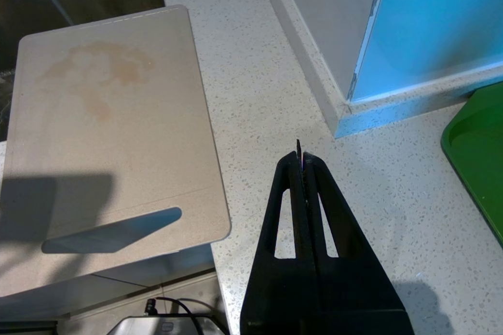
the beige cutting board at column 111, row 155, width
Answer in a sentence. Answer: Width-wise, the beige cutting board at column 111, row 155 comes in at 25.8 centimeters.
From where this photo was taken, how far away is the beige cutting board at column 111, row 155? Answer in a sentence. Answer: The estimated depth of the beige cutting board at column 111, row 155 from the camera is 37.8 centimeters.
